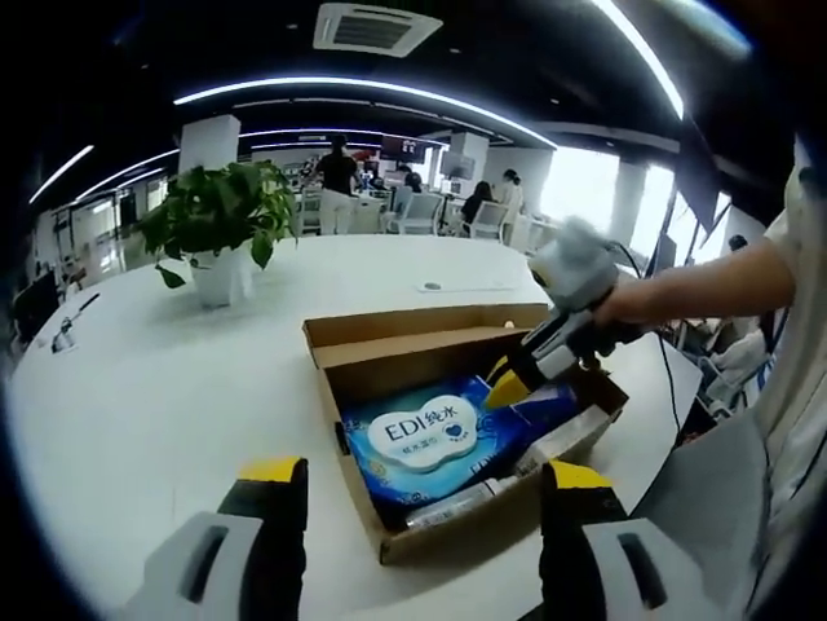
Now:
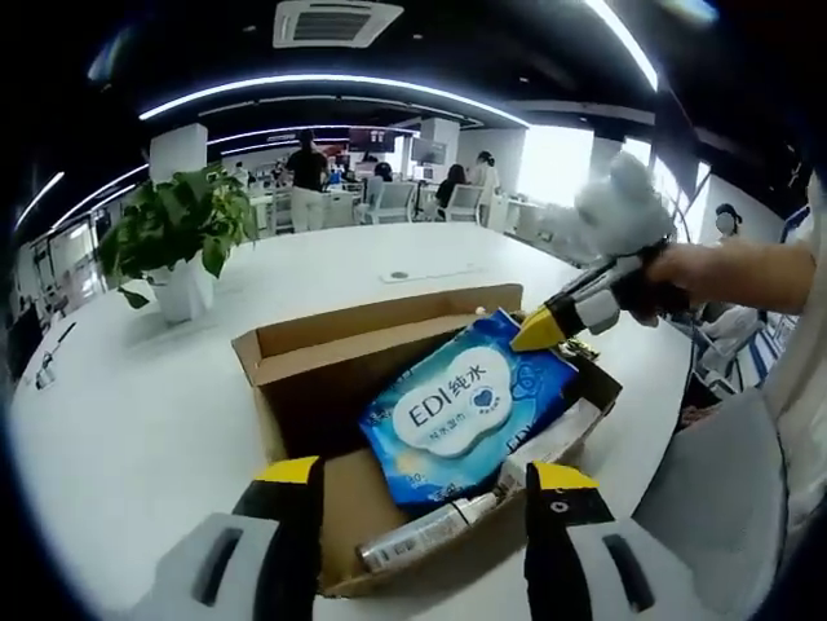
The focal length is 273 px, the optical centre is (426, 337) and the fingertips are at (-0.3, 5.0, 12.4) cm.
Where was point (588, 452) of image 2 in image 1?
[596, 453]
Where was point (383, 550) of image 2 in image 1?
[424, 517]
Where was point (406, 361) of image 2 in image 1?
[447, 361]
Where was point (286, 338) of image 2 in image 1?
[333, 332]
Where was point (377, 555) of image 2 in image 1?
[419, 521]
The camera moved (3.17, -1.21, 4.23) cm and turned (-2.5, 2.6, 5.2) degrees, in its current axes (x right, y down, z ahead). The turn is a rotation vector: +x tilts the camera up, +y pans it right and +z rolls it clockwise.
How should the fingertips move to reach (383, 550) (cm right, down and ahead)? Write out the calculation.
Same point in image 1: (424, 517)
Lens distortion: too large to triangulate
Depth ≈ 14.1 cm
Right of the camera ≈ -2.9 cm
Down from the camera ≈ 14.3 cm
Offset = (right, down, depth) - fingertips = (-2.9, 14.3, 14.1) - (-0.3, 5.0, 12.4) = (-2.6, 9.3, 1.7) cm
Would closing now pinch that exact spot? no
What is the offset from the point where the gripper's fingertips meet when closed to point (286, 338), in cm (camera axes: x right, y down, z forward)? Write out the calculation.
Same point in image 1: (333, 332)
Lens distortion: too large to triangulate
Depth ≈ 31.9 cm
Right of the camera ≈ -18.1 cm
Down from the camera ≈ 0.0 cm
Offset = (right, down, depth) - fingertips = (-18.1, 0.0, 31.9) - (-0.3, 5.0, 12.4) = (-17.8, -5.0, 19.5) cm
Would closing now pinch that exact spot? no
